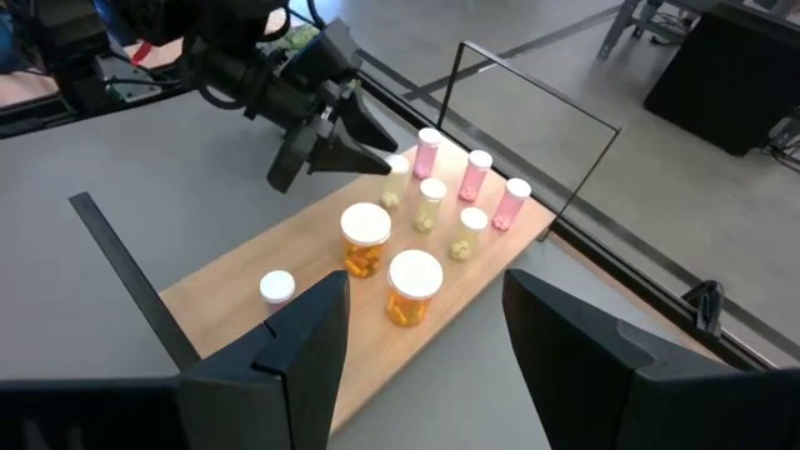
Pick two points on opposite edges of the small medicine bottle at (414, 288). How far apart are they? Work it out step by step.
Actual span: about 4.0 cm
Edges: (390, 287), (438, 289)
Apparent span = sqrt((438 - 390)^2 + (289 - 287)^2) = 48 px
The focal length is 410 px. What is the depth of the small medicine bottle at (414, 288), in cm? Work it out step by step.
Depth = focal length * actual span / apparent span = 410 * 4.0 / 48 = 34.2 cm
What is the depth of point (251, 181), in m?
0.520
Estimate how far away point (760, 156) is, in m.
2.168
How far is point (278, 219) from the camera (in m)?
0.486
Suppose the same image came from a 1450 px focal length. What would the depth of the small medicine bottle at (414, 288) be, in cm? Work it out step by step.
Depth = focal length * actual span / apparent span = 1450 * 4.0 / 48 = 120.8 cm
